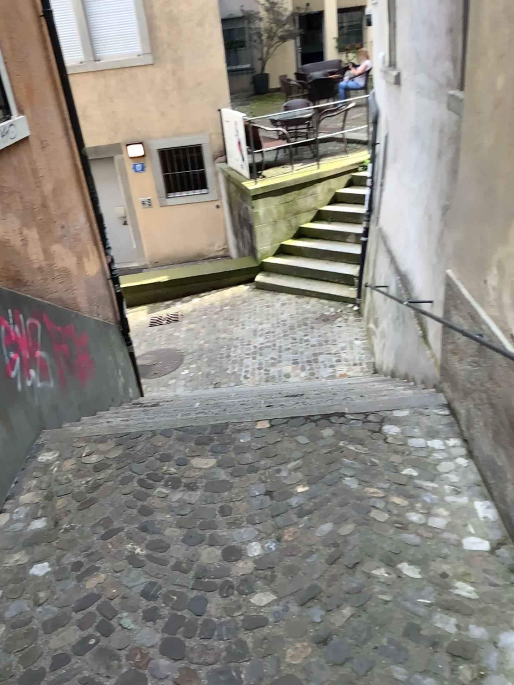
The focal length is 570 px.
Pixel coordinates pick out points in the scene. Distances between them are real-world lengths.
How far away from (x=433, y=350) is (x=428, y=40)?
6.34ft

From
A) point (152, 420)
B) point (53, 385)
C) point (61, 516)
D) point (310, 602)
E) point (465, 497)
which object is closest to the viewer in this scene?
point (310, 602)

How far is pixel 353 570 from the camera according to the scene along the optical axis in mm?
2303

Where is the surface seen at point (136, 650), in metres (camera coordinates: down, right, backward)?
(1.15, -0.43, -2.07)

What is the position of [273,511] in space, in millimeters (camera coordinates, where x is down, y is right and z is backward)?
(822, 81, -2652)

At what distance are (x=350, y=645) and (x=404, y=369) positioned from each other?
9.37 ft

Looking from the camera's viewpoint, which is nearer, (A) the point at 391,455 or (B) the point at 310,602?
(B) the point at 310,602

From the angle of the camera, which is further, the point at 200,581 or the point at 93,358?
the point at 93,358

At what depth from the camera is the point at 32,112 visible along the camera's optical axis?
3.79 m

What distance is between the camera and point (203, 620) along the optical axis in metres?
2.16

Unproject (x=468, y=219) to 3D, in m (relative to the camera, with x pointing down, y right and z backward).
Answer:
(-0.51, 0.93, -2.49)

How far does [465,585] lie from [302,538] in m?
0.68

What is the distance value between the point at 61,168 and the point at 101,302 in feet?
3.60

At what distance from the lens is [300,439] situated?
3.15 metres

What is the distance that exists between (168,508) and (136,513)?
6.1 inches

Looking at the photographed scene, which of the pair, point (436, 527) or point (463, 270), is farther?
point (463, 270)

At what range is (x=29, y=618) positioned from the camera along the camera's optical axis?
7.38 ft

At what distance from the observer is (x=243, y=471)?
2951 mm

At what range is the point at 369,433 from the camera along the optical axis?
10.2 ft

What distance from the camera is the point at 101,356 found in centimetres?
456

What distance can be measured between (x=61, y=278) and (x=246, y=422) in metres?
1.97

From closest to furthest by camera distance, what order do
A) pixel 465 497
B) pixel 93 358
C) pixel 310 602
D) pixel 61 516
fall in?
pixel 310 602, pixel 465 497, pixel 61 516, pixel 93 358

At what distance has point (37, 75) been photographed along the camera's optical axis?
12.5 ft
